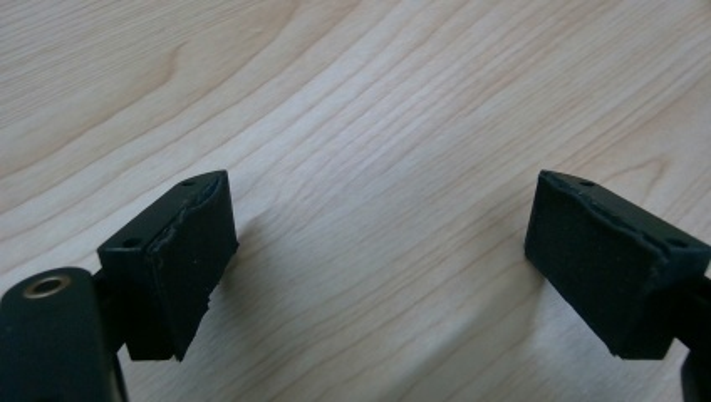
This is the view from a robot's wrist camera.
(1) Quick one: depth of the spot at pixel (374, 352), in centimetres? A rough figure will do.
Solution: 9 cm
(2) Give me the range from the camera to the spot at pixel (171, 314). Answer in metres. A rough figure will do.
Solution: 0.06 m
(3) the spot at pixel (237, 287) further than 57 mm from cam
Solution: yes
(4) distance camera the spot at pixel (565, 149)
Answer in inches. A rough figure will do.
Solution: 4 in
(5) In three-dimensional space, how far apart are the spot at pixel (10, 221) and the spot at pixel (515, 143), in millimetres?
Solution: 151 mm
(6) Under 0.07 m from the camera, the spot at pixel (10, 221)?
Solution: no
